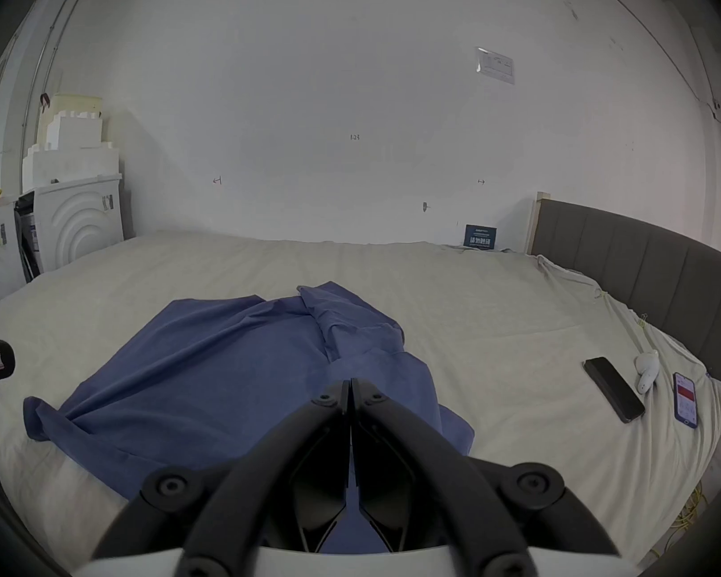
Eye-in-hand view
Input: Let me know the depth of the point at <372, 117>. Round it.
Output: Roughly 94 cm.
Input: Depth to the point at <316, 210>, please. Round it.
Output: Approximately 109 cm.
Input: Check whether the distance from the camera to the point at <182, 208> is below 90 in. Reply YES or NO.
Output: YES
